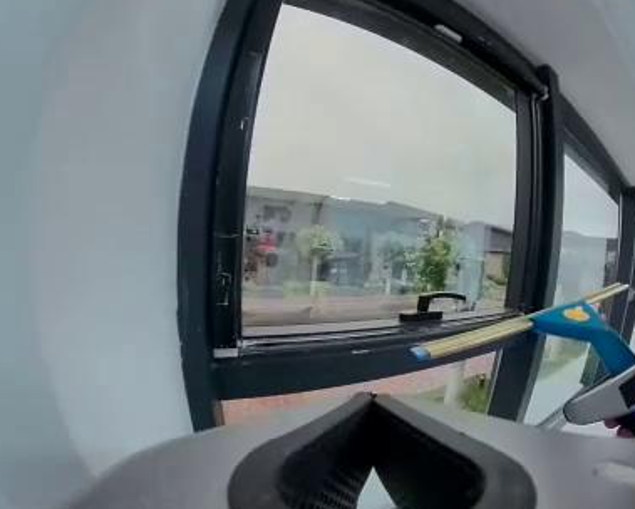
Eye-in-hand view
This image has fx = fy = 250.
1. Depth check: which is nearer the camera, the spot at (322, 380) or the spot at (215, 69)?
spot at (215, 69)
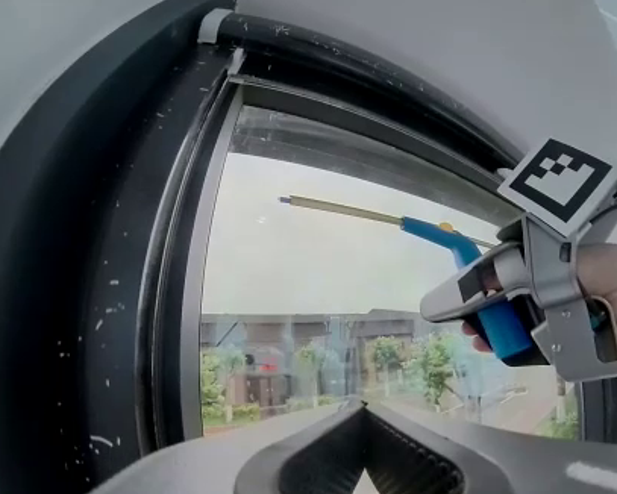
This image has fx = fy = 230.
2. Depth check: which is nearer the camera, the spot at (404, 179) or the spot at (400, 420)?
spot at (400, 420)
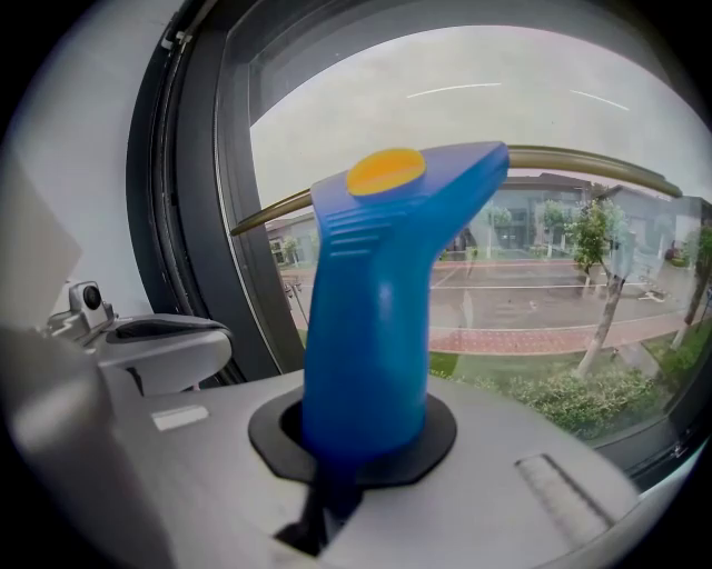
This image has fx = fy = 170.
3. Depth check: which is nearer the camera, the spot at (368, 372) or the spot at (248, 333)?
spot at (368, 372)
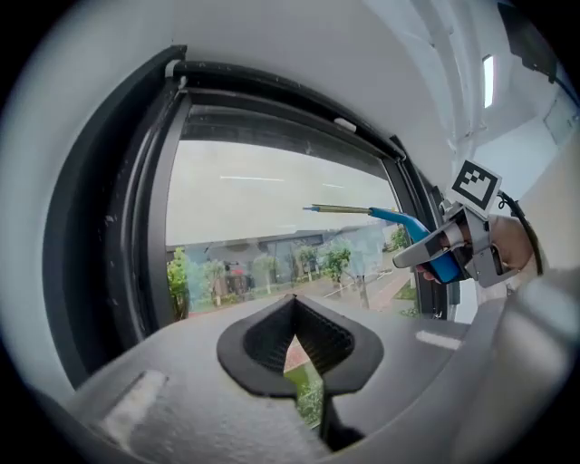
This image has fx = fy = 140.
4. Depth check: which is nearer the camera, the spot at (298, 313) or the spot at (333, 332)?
spot at (333, 332)
